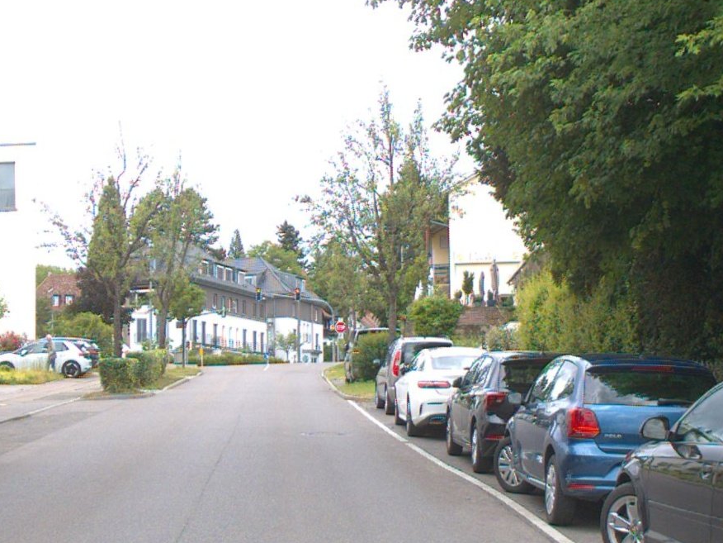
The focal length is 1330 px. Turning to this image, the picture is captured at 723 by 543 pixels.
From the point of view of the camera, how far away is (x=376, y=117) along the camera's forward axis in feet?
129

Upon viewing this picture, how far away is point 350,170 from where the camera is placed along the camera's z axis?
3905 cm

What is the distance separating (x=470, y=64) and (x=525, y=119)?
2.00 meters

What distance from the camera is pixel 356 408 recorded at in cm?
2887

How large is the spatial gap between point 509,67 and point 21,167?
58164 millimetres

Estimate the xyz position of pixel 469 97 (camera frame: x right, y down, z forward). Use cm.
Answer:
(156, -241, 1973)

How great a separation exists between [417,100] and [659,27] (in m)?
24.5

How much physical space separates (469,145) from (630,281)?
3759 mm

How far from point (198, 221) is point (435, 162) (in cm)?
1734

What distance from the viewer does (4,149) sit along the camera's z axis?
2746 inches

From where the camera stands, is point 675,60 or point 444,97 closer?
point 675,60

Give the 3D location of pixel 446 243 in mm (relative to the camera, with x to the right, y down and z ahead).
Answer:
(4613, -1451, 72787)

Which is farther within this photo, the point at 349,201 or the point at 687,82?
the point at 349,201

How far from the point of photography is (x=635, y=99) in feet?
54.3

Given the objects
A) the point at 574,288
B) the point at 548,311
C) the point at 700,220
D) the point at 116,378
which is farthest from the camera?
the point at 116,378

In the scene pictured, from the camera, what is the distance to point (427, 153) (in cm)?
3869

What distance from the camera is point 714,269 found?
19726 millimetres

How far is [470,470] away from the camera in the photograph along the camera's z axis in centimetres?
1600

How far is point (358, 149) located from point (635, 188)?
80.9 feet

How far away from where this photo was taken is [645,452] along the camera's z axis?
915cm

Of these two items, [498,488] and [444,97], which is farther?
[444,97]

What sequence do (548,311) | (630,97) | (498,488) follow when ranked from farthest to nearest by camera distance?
(548,311)
(630,97)
(498,488)

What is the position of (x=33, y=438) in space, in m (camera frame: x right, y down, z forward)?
(-5.35, 2.59, 21.44)
